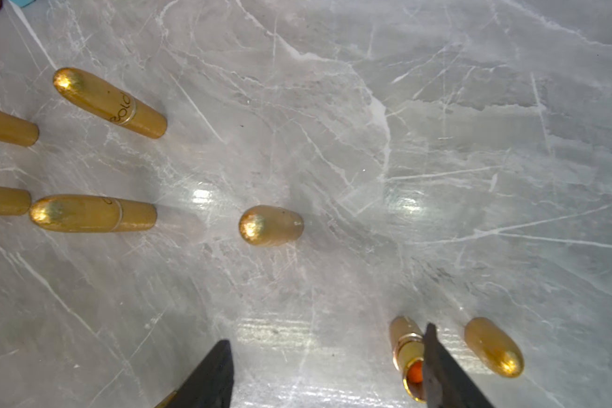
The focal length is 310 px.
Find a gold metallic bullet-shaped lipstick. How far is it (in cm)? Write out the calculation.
Position in the image: (68, 212)
Edge pixels: (29, 213), (156, 213)
Size in pixels = 156 - 29 = 127 px
Physical size ≈ 6.9 cm
Depth = focal length × physical size / size in pixels = 310 × 6.9 / 127 = 16.8 cm
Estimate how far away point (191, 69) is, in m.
0.231
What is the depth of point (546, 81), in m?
0.200
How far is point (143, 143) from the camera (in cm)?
22.6
